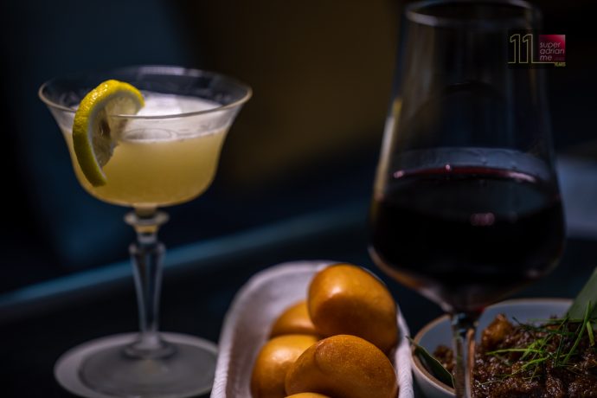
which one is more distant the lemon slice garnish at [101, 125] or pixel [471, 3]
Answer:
the lemon slice garnish at [101, 125]
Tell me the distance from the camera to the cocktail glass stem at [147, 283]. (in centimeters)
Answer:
~75.3 centimetres
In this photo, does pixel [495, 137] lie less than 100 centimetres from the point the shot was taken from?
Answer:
yes
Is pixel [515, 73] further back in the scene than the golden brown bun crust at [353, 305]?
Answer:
no
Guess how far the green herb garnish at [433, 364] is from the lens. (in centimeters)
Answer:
~63.2 centimetres
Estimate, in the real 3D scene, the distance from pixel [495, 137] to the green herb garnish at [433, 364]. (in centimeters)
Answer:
~14.8 centimetres
